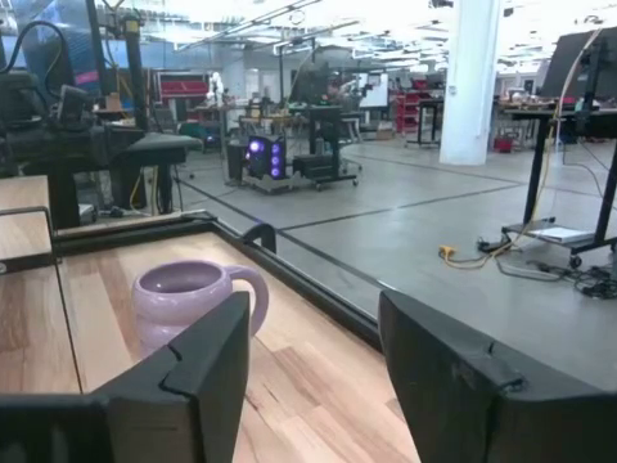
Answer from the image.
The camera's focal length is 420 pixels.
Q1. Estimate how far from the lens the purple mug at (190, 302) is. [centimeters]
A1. 32.7cm

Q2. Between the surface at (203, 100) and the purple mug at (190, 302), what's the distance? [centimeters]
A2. 527.5cm

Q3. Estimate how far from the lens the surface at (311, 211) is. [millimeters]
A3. 4140mm

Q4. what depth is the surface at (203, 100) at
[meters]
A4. 5.165m

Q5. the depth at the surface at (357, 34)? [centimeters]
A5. 573.1cm

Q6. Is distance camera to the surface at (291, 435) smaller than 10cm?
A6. no

